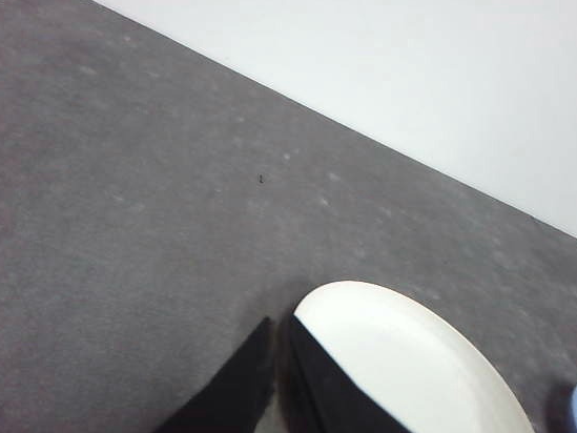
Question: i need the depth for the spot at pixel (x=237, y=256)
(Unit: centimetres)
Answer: The depth is 39.0 cm.

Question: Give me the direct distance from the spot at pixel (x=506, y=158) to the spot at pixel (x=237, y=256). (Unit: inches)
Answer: 22.8 in or so.

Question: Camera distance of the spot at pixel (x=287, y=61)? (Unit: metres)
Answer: Roughly 0.699 m from the viewpoint.

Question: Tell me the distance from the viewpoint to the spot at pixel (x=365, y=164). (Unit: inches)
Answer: 26.8 in from the camera.

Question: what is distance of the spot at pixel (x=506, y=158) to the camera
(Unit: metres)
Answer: Somewhere near 0.790 m.

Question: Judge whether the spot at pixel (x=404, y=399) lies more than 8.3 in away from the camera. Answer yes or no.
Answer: Yes

